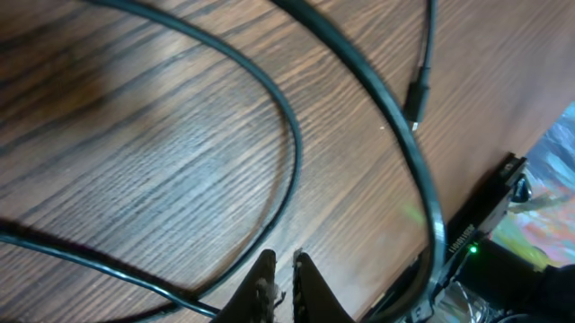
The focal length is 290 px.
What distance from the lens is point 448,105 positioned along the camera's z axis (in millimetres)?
229

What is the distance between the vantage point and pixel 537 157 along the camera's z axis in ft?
2.817

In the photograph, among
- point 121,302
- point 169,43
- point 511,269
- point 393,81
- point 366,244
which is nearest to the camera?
point 169,43

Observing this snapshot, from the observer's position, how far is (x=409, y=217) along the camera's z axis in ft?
0.916

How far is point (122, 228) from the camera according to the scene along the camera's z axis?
114 mm

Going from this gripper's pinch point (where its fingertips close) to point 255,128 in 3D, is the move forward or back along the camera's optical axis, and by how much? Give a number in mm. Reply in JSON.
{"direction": "forward", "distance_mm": 35}

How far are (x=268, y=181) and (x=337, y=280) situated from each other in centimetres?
14.2

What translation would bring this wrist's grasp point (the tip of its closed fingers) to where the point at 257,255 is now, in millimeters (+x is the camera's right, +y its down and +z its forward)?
(-17, 20, 75)

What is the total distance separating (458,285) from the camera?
33.2 cm

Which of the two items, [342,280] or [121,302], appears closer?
[121,302]

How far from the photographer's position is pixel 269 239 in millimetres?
170

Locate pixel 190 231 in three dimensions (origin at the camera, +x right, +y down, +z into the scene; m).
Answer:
(-0.045, 0.032, 0.134)

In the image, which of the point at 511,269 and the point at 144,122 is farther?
the point at 511,269

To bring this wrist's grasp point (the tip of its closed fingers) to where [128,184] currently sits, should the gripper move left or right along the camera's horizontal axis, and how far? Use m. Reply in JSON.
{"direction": "left", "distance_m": 0.058}

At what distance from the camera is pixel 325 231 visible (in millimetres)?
201

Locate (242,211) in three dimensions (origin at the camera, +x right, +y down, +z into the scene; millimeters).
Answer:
(-23, 25, 147)

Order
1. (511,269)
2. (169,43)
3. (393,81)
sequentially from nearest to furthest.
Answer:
(169,43), (393,81), (511,269)

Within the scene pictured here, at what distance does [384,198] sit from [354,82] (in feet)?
0.371

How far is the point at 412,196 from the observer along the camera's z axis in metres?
0.262

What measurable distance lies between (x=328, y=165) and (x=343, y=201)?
0.129 ft

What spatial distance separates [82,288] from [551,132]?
3.404 ft

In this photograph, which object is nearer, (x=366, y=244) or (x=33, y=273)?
(x=33, y=273)

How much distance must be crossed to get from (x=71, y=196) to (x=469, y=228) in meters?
0.385

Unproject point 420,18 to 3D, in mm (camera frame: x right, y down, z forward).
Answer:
(75, -82, 164)

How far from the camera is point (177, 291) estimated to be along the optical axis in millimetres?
145

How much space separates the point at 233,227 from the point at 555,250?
1376 mm

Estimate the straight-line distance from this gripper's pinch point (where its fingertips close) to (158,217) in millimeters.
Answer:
60
